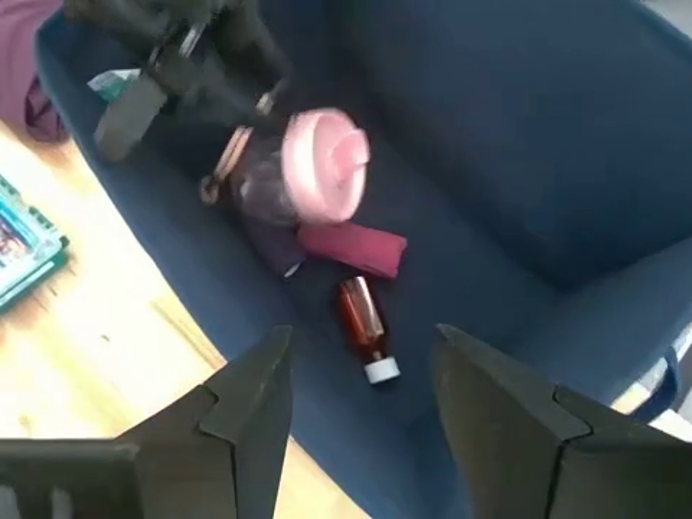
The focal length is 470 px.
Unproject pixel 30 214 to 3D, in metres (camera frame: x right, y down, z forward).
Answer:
(-0.325, -0.047, 0.459)

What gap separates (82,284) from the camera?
0.469 m

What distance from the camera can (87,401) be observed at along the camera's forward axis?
1.378 ft

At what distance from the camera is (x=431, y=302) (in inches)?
18.92

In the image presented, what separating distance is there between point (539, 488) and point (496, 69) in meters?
0.361

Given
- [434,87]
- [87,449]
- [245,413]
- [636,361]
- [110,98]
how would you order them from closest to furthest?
[87,449]
[245,413]
[636,361]
[110,98]
[434,87]

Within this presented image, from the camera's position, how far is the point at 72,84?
307mm

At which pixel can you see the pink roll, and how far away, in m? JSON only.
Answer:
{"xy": [325, 152], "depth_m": 0.346}

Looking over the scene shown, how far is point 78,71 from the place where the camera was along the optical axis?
1.073 ft

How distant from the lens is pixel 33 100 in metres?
0.506

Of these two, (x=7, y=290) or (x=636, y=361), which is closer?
(x=636, y=361)

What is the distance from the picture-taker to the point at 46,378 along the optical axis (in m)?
0.424

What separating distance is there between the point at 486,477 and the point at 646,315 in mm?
225

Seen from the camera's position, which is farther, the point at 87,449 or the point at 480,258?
the point at 480,258

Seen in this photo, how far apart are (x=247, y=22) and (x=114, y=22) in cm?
8.2

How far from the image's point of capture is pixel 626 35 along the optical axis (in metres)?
0.287

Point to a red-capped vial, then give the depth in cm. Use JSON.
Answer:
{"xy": [362, 330], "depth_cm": 44.5}

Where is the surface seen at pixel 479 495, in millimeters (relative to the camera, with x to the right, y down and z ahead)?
(23, 41, 82)

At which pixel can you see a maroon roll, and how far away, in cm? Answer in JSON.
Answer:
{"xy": [356, 248], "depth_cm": 47.2}

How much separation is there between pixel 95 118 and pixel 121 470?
12.83 inches
